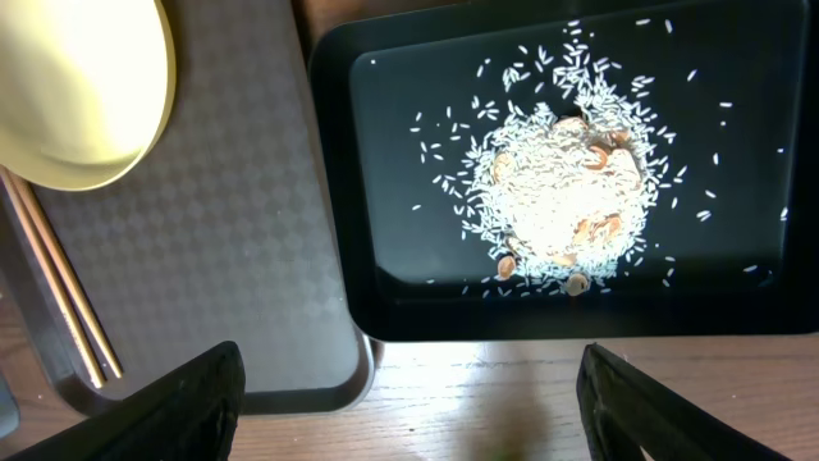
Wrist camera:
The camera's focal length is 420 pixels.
**Question:** How much do the fingers need to go left or right to get in line with the yellow plate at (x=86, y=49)? Answer in a sentence.
**Answer:** With respect to the gripper tips, the lateral displacement of the yellow plate is 22.4 cm to the left.

**Question:** How far in front of the tool tip does the black tray at (x=393, y=64) sit along the tool axis, ignoring sideways offset? Answer in a sentence.
**Answer:** For the fingertips to be even with the black tray at (x=393, y=64), the arm must advance 20.1 cm.

**Question:** what correction lines the end effector up with the black tray at (x=393, y=64)? horizontal and vertical
Answer in a sentence.
**Answer:** The sideways and vertical offset from the gripper's axis to the black tray at (x=393, y=64) is 0.9 cm to the left and 5.7 cm up.

**Question:** Robot, how far up or down in your own frame do you need to shift to line up with the yellow plate? Answer in a sentence.
**Answer:** The up/down move of the end effector in its own frame that lines it up with the yellow plate is 6.6 cm up.

